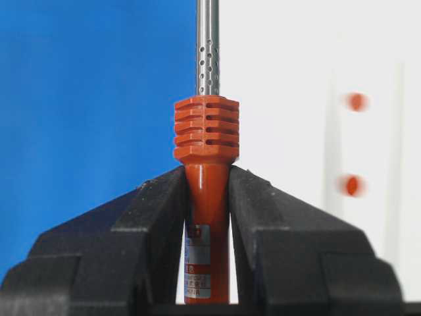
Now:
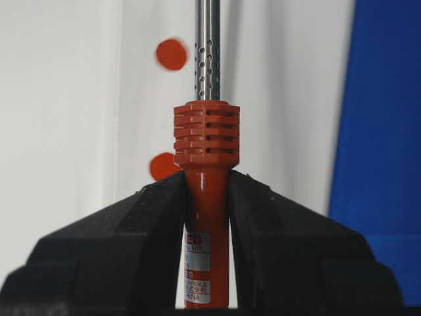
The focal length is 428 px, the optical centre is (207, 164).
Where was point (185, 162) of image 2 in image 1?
moved
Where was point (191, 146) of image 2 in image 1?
moved
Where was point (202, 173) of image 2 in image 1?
moved
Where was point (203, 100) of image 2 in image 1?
moved
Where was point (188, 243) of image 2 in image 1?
moved
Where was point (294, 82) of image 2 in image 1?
out of view
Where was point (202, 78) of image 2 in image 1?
moved
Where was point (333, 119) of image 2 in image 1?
out of view
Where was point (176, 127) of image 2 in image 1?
moved
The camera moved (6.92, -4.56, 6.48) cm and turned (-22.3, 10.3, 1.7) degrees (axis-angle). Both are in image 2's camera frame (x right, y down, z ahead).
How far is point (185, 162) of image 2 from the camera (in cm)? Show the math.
In image 1: it moved, so can't triangulate
Depth ~ 14.9 cm
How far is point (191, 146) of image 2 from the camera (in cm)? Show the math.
In image 1: it moved, so can't triangulate
Depth ~ 14.8 cm
